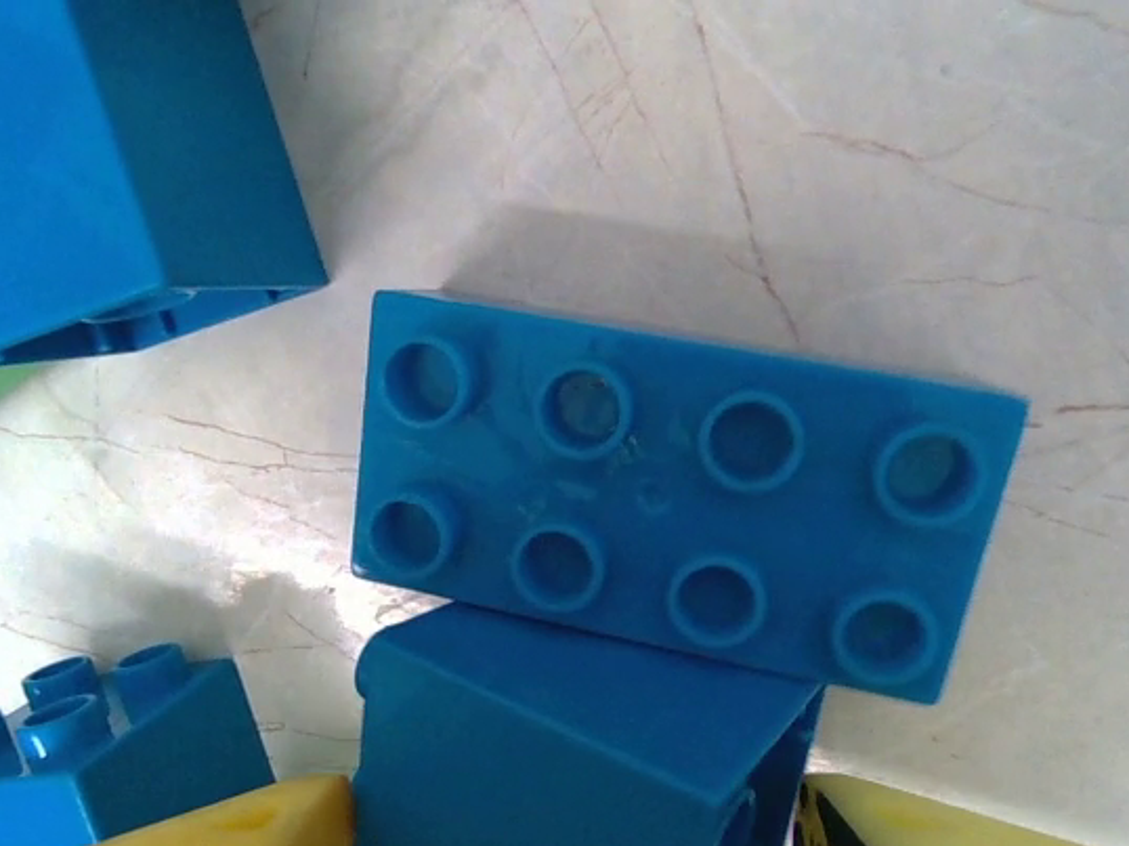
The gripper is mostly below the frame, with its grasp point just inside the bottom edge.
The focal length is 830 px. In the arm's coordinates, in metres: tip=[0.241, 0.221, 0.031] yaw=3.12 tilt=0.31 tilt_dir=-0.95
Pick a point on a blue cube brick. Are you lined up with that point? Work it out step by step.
Blue cube brick: pixel (578, 796)
Spot straight below the gripper: (574, 817)
Error right in the picture ~ 0.004 m
Error up in the picture ~ 0.014 m
Picture right, in the arm's axes = (cos(yaw), sin(yaw)) = (cos(3.12), sin(3.12)) = (-1.000, 0.022)
Picture up, in the arm's axes = (-sin(yaw), cos(yaw)) = (-0.022, -1.000)
Move = error right * picture right + error up * picture up = 0.004 * (-1.000, 0.022) + 0.014 * (-0.022, -1.000) = (-0.004, -0.014) m
Goal = tip + move = (0.241, 0.221) + (-0.004, -0.014) = (0.237, 0.207) m
Length of the move = sqrt((-0.004)**2 + (-0.014)**2) = 0.015 m
Lined up (within 0.02 m)? 0.015 < 0.02, so yes
